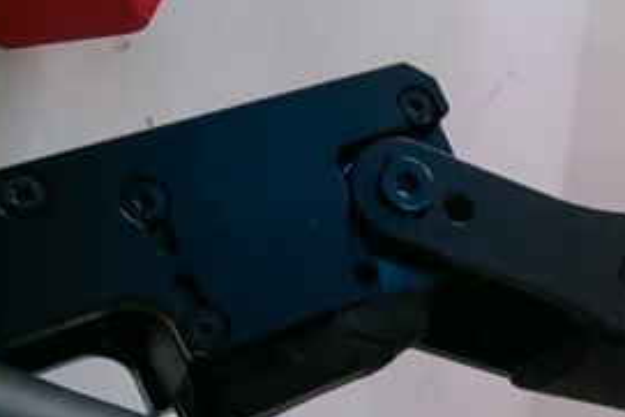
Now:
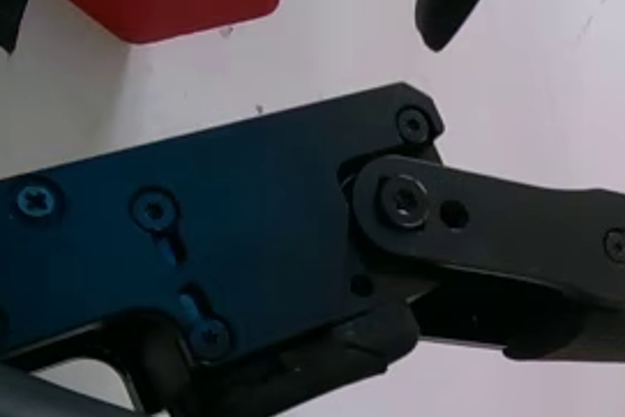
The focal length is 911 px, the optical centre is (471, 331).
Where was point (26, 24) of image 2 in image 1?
out of view
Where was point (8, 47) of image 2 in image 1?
out of view
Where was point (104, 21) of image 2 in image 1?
[0, 19]
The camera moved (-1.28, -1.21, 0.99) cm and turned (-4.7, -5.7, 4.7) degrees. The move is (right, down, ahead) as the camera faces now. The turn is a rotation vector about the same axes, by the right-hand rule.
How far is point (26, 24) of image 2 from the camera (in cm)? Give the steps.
In image 1: out of view, so can't triangulate
Depth by eye ≈ 20.3 cm
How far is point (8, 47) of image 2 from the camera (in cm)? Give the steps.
In image 1: out of view, so can't triangulate
Depth by eye ≈ 19.9 cm
